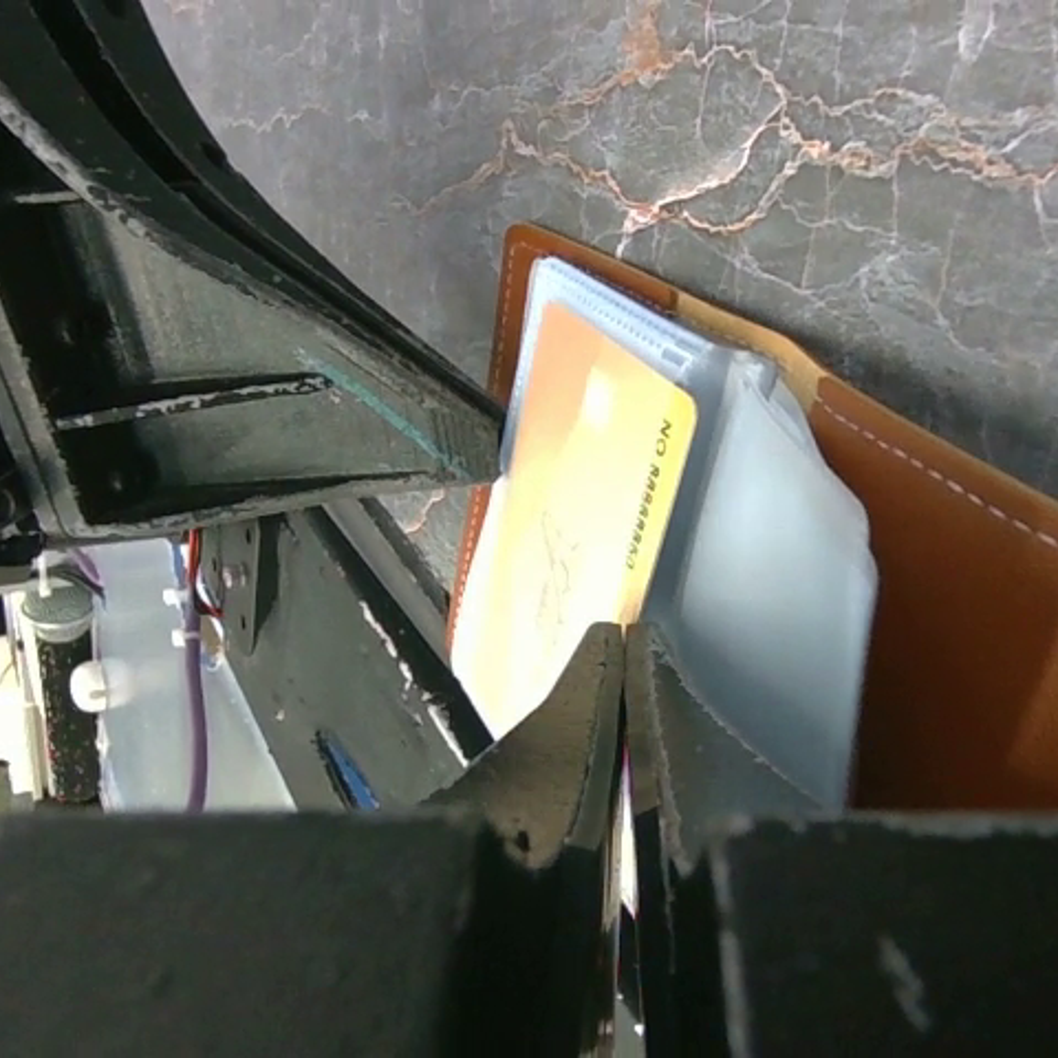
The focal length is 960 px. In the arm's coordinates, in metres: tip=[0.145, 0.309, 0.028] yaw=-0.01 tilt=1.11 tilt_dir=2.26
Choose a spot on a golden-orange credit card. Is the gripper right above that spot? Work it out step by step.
Golden-orange credit card: at (583, 497)
Going straight down, the gripper lands at: (718, 624)
Gap right in the picture ≈ -0.017 m
Gap up in the picture ≈ 0.021 m
Picture right, in the arm's axes = (cos(yaw), sin(yaw)) = (cos(-0.01), sin(-0.01)) = (1.000, -0.010)
Picture up, in the arm's axes = (-sin(yaw), cos(yaw)) = (0.010, 1.000)
Move = gap right · picture right + gap up · picture up = -0.017 · (1.000, -0.010) + 0.021 · (0.010, 1.000) = (-0.017, 0.021) m
Target = tip + move = (0.145, 0.309) + (-0.017, 0.021) = (0.128, 0.330) m
Distance to move = √((-0.017)² + 0.021²) = 0.027 m
Lined up (within 0.02 m)? 0.027 ≥ 0.02, so no
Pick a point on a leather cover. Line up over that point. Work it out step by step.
Leather cover: at (1045, 629)
Going straight down, the gripper lands at: (718, 624)
Gap right in the picture ≈ 0.063 m
Gap up in the picture ≈ 0.012 m
Picture right, in the arm's axes = (cos(yaw), sin(yaw)) = (cos(-0.01), sin(-0.01)) = (1.000, -0.010)
Picture up, in the arm's axes = (-sin(yaw), cos(yaw)) = (0.010, 1.000)
Move = gap right · picture right + gap up · picture up = 0.063 · (1.000, -0.010) + 0.012 · (0.010, 1.000) = (0.063, 0.011) m
Target = tip + move = (0.145, 0.309) + (0.063, 0.011) = (0.208, 0.320) m
Distance to move = √(0.063² + 0.011²) = 0.064 m
Lined up before moving (within 0.02 m)? 0.064 ≥ 0.02, so no
